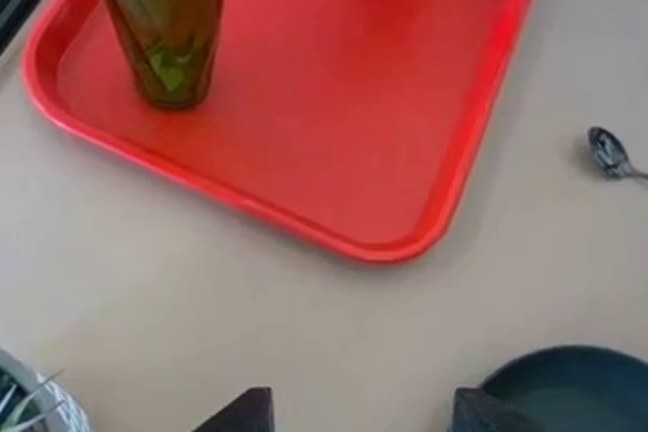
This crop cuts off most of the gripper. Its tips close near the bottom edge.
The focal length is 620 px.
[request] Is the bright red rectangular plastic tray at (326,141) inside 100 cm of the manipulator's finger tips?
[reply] Yes
